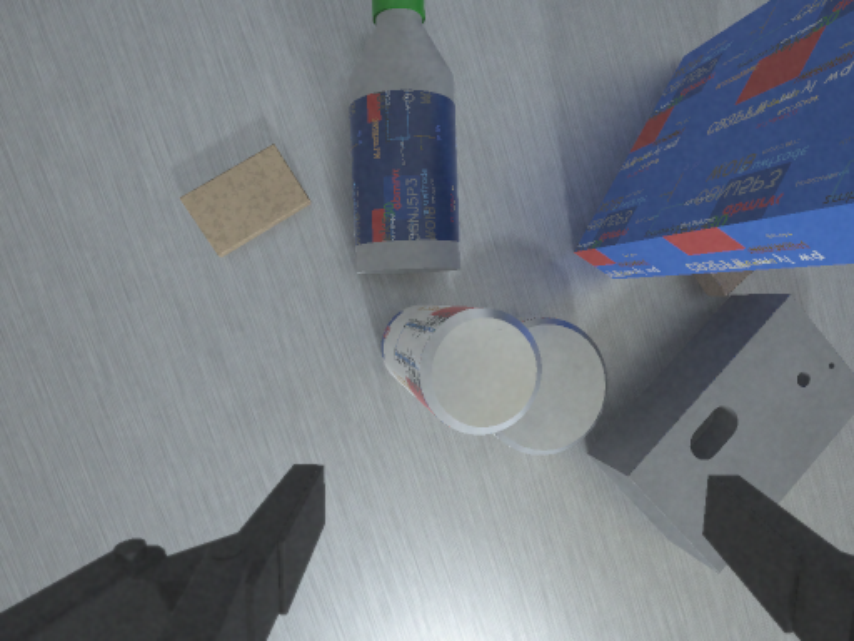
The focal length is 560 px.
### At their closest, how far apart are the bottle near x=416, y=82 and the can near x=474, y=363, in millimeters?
20

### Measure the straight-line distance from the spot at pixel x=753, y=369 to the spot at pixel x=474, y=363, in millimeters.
223

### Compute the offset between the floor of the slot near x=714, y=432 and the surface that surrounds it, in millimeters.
22

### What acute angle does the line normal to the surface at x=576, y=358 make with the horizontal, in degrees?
90

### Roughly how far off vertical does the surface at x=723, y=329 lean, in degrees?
0

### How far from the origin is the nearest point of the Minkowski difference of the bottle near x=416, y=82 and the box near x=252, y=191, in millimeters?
27

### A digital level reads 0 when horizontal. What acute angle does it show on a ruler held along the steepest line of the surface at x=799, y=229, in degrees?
90

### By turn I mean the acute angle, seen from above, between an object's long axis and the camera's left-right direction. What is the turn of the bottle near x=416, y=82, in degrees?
88

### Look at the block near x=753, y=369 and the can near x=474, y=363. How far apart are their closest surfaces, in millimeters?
112

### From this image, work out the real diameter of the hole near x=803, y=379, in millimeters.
10

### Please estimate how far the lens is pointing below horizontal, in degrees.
78

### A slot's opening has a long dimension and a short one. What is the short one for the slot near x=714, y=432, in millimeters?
21

